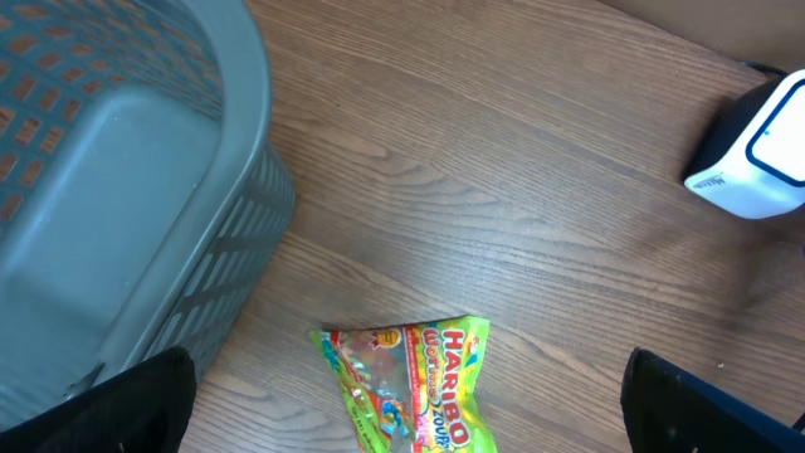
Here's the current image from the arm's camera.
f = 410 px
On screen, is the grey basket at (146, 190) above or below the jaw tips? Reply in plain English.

In the photo, the grey basket at (146, 190) is above the jaw tips.

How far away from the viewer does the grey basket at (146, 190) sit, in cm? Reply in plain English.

Looks like 43.2cm.

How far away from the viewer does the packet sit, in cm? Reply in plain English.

Looks like 38.7cm.

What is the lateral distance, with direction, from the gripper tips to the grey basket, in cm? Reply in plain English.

It's 27.7cm left.

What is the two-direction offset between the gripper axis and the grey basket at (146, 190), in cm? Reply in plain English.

Move 27.7cm left and 8.1cm down.

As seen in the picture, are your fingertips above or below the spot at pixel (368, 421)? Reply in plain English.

In the picture, the fingertips are above the spot at pixel (368, 421).

